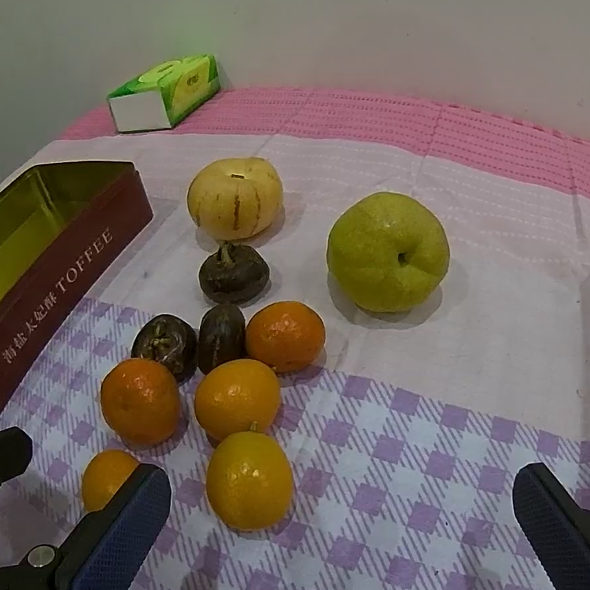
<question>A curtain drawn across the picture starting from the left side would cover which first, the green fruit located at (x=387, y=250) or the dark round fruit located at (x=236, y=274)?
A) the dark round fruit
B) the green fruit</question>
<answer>A</answer>
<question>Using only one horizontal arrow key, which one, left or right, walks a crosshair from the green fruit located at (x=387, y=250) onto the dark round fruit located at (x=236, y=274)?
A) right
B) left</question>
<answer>B</answer>
